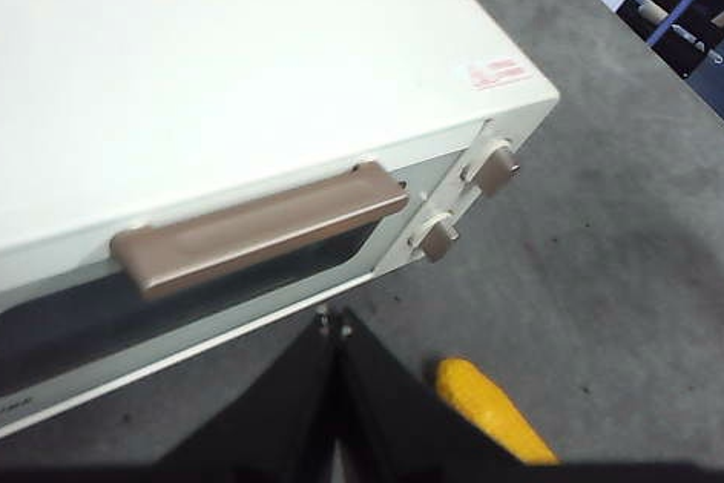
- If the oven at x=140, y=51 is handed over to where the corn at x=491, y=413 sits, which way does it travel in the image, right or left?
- Right.
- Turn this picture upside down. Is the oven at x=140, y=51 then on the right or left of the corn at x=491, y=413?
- Right.
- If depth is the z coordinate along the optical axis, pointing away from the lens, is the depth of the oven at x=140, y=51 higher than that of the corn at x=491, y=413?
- No.
